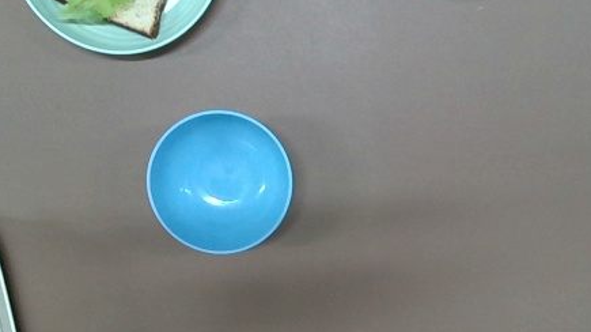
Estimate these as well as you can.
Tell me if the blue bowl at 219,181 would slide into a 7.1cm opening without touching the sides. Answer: nope
